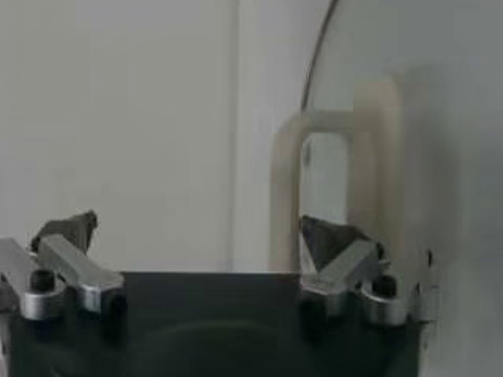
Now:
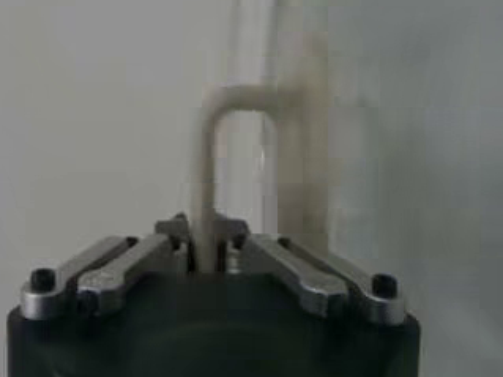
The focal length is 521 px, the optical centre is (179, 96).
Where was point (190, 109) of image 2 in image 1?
[190, 140]
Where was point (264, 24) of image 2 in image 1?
[261, 56]
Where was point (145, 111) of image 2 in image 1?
[146, 143]
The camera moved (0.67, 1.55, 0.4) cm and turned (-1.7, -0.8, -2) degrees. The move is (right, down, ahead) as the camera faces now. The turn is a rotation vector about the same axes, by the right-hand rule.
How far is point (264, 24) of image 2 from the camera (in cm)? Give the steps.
Match in image 1: (261, 56)
Lens distortion: small
Corrected for the turn = (261, 56) rotated by (1.7, 0.8, 2) degrees = (270, 43)
Disparity in y = 43 - 24 = 19 px
Pixels from centre = 43 - 96 = -53 px
Depth = (focal length · move down - pixels from centre · move ahead) / disparity = (521 · 1.55 - (-53) · 0.4) / 19 = (807.55 - (-21.2)) / 19 = 828.75 / 19 = 43.6 cm
